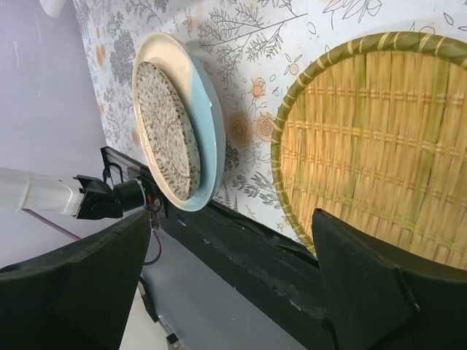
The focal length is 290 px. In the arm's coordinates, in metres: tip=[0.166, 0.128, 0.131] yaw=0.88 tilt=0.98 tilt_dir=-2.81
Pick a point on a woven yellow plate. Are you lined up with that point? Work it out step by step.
Woven yellow plate: pixel (368, 146)
Where the gripper would land if it went straight down: (351, 165)
Error right in the image: about 0.010 m
Error up in the image: about 0.019 m
Image right, in the arm's axes = (cos(yaw), sin(yaw)) = (cos(0.88), sin(0.88)) = (0.637, 0.771)
Image up, in the arm's axes = (-sin(yaw), cos(yaw)) = (-0.771, 0.637)
Move = error right * image right + error up * image up = 0.010 * (0.637, 0.771) + 0.019 * (-0.771, 0.637) = (-0.008, 0.020) m
Target = tip + move = (0.166, 0.128) + (-0.008, 0.020) = (0.158, 0.148) m
Length of the move = sqrt((-0.008)^2 + 0.020^2) = 0.022 m
Lined up (within 0.02 m)? 0.022 >= 0.02, so no
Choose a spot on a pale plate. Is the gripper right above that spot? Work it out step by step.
Pale plate: pixel (159, 49)
Where the gripper would land if it went straight down: (351, 165)
Error right in the image: about -0.222 m
Error up in the image: about 0.080 m
Image right, in the arm's axes = (cos(yaw), sin(yaw)) = (cos(0.88), sin(0.88)) = (0.637, 0.771)
Image up, in the arm's axes = (-sin(yaw), cos(yaw)) = (-0.771, 0.637)
Move = error right * image right + error up * image up = -0.222 * (0.637, 0.771) + 0.080 * (-0.771, 0.637) = (-0.203, -0.120) m
Target = tip + move = (0.166, 0.128) + (-0.203, -0.120) = (-0.037, 0.008) m
Length of the move = sqrt((-0.203)^2 + (-0.120)^2) = 0.236 m
Lined up (within 0.02 m)? 0.236 >= 0.02, so no
